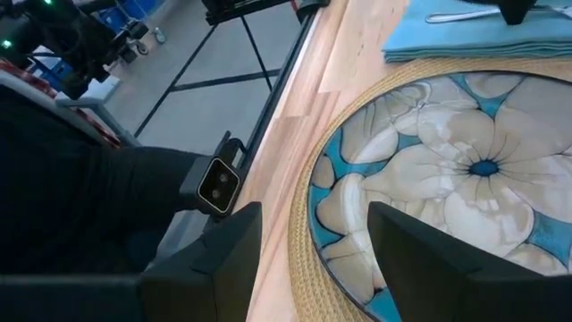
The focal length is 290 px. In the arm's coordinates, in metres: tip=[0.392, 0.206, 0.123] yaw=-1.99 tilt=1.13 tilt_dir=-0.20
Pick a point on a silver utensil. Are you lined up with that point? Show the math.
Silver utensil: at (435, 18)
Going straight down, the gripper lands at: (372, 293)
Gap right in the picture ≈ 0.123 m
Gap up in the picture ≈ 0.275 m
Picture right, in the arm's axes = (cos(yaw), sin(yaw)) = (cos(-1.99), sin(-1.99)) = (-0.407, -0.913)
Picture up, in the arm's axes = (-sin(yaw), cos(yaw)) = (0.913, -0.407)
Move = gap right * picture right + gap up * picture up = 0.123 * (-0.407, -0.913) + 0.275 * (0.913, -0.407) = (0.201, -0.224) m
Goal = tip + move = (0.392, 0.206) + (0.201, -0.224) = (0.593, -0.018) m
Distance to move = sqrt(0.201^2 + (-0.224)^2) = 0.301 m
Lined up (within 0.02 m)? 0.301 >= 0.02, so no
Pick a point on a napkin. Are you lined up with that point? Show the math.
Napkin: at (481, 37)
Going straight down, the gripper lands at: (372, 293)
Gap right in the picture ≈ 0.144 m
Gap up in the picture ≈ 0.212 m
Picture right, in the arm's axes = (cos(yaw), sin(yaw)) = (cos(-1.99), sin(-1.99)) = (-0.407, -0.913)
Picture up, in the arm's axes = (-sin(yaw), cos(yaw)) = (0.913, -0.407)
Move = gap right * picture right + gap up * picture up = 0.144 * (-0.407, -0.913) + 0.212 * (0.913, -0.407) = (0.135, -0.218) m
Goal = tip + move = (0.392, 0.206) + (0.135, -0.218) = (0.527, -0.012) m
Distance to move = sqrt(0.135^2 + (-0.218)^2) = 0.256 m
Lined up (within 0.02 m)? 0.256 >= 0.02, so no
